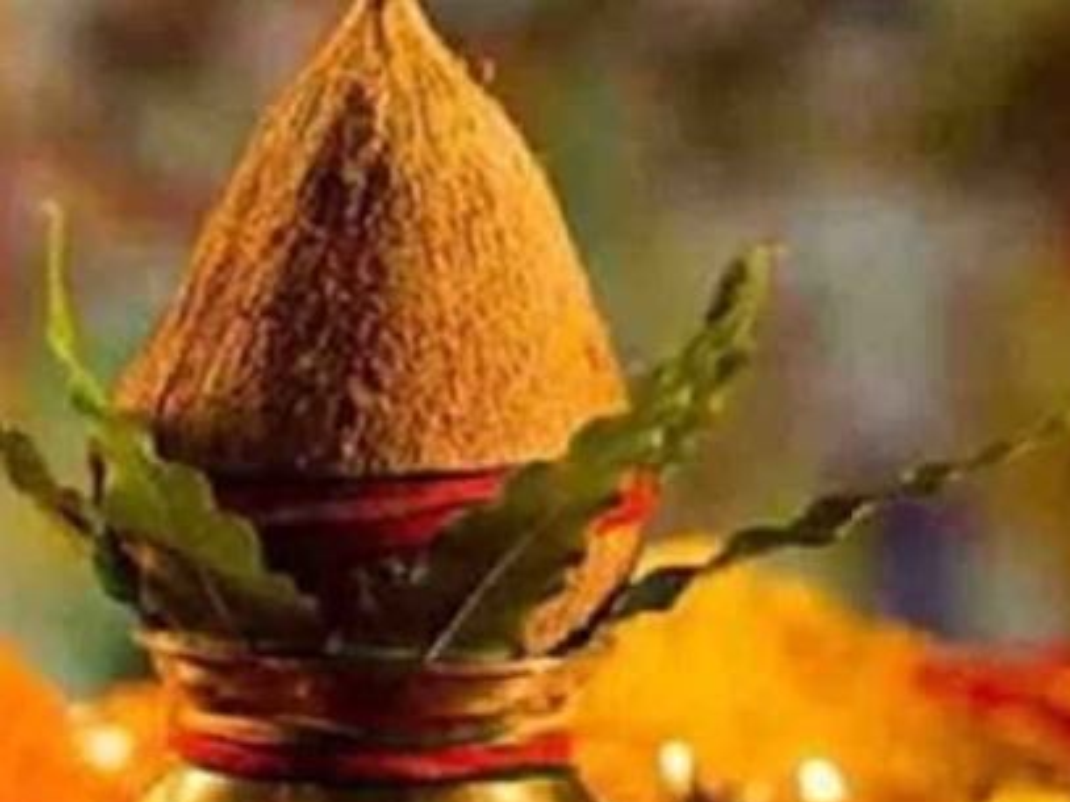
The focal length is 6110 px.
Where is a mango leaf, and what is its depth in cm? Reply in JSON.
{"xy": [850, 511], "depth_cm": 131.8}
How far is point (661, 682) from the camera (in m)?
1.654
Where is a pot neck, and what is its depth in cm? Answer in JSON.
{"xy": [364, 716], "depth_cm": 128.7}
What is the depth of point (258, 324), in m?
1.293
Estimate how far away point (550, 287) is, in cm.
131.0
